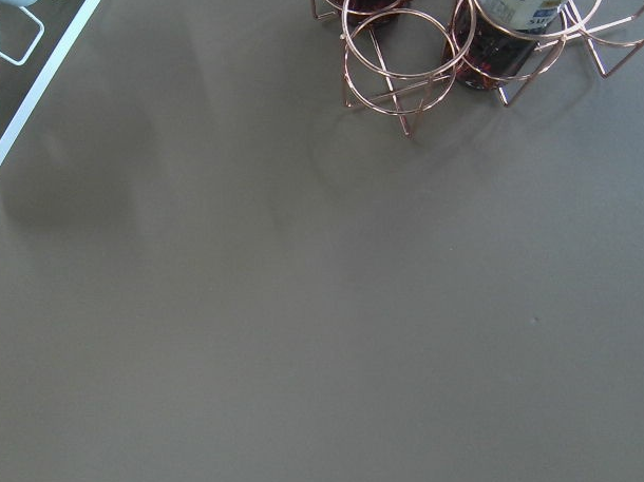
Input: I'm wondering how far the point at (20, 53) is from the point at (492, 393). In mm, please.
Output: 521 millimeters
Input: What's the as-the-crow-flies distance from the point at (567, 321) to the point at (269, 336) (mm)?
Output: 247 millimeters
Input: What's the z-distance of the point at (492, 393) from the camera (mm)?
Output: 398 millimeters
